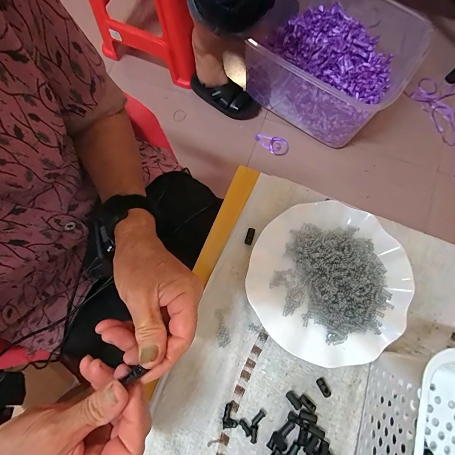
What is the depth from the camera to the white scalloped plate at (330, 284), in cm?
33.5
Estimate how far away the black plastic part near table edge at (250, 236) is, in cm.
35.7
